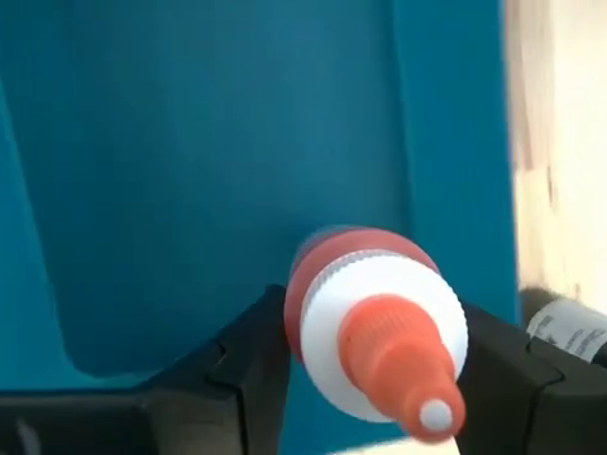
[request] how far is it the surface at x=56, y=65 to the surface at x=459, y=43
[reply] 16 cm
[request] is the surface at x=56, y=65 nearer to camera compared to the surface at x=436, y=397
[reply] no
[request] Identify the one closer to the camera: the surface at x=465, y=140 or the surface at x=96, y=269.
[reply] the surface at x=465, y=140
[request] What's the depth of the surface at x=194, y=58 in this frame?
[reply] 17 cm
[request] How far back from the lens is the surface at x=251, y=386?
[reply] 6 cm
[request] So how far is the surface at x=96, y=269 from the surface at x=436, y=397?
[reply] 17 cm
